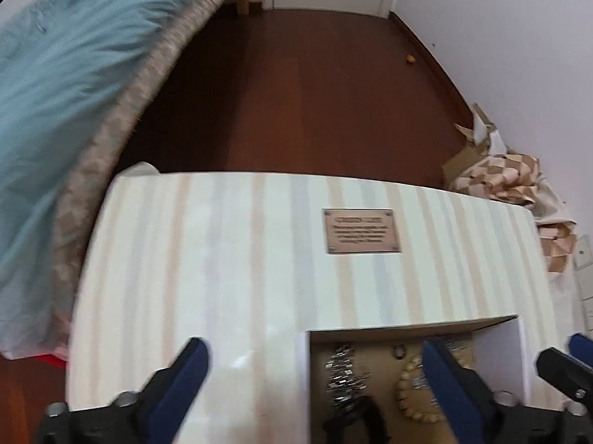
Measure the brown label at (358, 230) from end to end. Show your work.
Real span ≈ 7.3 cm
Endpoints: (325, 231), (396, 229)
Apparent span = √((396 − 325)² + (231 − 229)²) = 71 px
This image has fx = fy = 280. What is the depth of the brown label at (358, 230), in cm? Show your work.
Distance = focal length × real span / apparent span = 280 × 7.3 / 71 = 28.8 cm
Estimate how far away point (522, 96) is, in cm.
66.4
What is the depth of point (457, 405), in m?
0.075
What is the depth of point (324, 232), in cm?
27.2
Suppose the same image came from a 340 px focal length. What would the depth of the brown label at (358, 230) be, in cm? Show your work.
Distance = focal length × real span / apparent span = 340 × 7.3 / 71 = 35.0 cm
